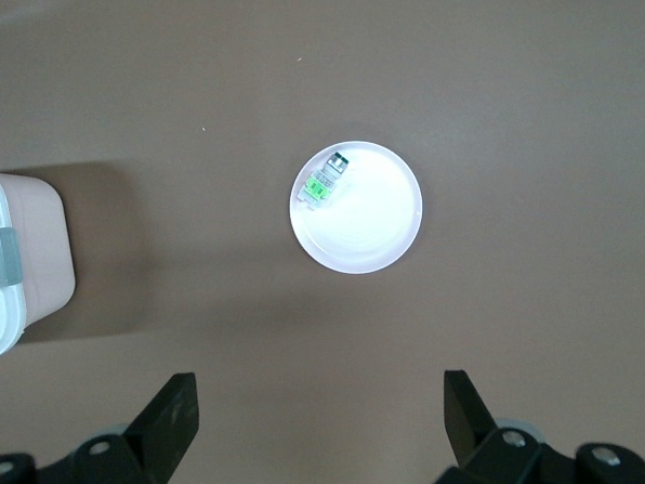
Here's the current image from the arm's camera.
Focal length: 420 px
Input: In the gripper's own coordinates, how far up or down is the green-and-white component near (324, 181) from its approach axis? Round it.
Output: Up: 7 cm
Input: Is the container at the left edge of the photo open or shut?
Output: shut
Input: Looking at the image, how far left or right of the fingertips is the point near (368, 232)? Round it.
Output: Right: 4 cm
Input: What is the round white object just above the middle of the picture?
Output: a plate
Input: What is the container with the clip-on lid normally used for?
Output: storing things
